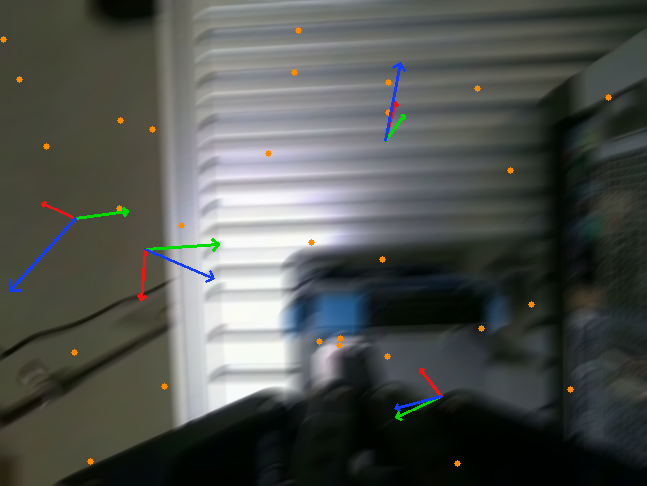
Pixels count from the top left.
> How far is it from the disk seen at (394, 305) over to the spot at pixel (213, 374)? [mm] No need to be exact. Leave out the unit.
236
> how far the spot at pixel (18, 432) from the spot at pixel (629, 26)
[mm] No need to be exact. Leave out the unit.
1681
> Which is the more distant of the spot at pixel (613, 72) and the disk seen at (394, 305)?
spot at pixel (613, 72)
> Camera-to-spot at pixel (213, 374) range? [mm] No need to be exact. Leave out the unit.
383
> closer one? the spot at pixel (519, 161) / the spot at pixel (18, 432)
spot at pixel (519, 161)
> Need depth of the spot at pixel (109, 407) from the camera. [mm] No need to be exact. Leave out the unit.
1209
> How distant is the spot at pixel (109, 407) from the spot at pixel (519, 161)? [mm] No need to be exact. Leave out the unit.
1317
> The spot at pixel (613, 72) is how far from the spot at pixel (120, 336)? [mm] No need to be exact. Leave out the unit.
1294
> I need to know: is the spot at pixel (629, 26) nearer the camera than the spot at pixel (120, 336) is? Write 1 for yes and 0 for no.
1
